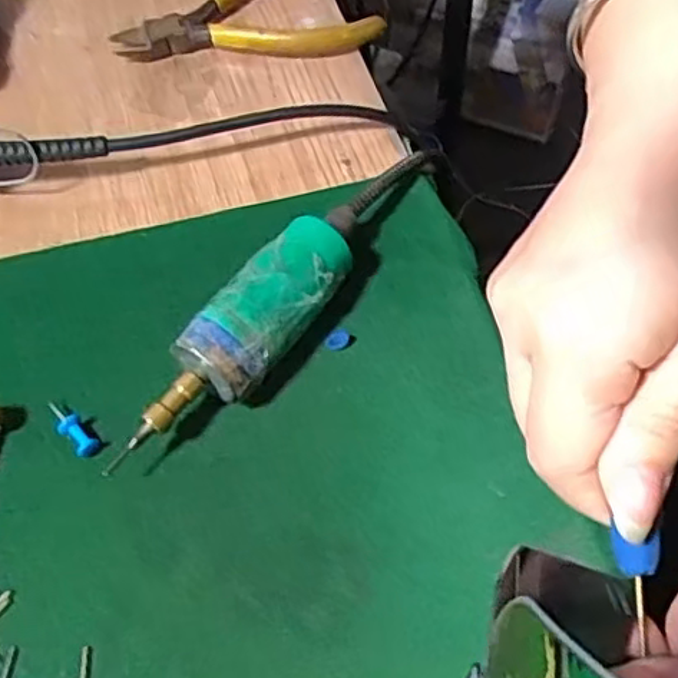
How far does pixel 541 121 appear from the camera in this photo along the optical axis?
55.30 inches

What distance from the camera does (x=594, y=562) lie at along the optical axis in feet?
0.756

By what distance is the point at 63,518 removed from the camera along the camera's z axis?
24.6 centimetres

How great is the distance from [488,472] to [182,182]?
17.1 cm

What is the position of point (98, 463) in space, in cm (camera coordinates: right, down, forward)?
(-7.5, 3.9, 25.6)

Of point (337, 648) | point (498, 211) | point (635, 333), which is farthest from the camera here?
point (498, 211)

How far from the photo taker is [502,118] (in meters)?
1.387

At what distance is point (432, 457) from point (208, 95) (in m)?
0.197

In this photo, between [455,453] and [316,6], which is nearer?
[455,453]

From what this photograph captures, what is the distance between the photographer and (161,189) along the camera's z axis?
325 mm

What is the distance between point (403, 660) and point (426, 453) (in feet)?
0.198

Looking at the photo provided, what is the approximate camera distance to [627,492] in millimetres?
189

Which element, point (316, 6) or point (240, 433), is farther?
point (316, 6)

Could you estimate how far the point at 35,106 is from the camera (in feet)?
1.184

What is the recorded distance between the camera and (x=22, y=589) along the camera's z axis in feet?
0.772

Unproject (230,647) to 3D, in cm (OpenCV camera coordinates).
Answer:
(-2.9, 8.3, 22.4)

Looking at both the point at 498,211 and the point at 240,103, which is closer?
the point at 240,103

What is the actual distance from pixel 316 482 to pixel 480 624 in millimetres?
62

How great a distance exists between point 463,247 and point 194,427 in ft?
0.385

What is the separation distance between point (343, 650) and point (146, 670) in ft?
0.173

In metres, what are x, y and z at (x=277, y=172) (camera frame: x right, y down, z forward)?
(-0.025, -0.069, 0.329)

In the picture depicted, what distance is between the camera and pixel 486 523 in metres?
0.238

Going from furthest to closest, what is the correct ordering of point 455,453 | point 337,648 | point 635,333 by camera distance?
1. point 455,453
2. point 337,648
3. point 635,333
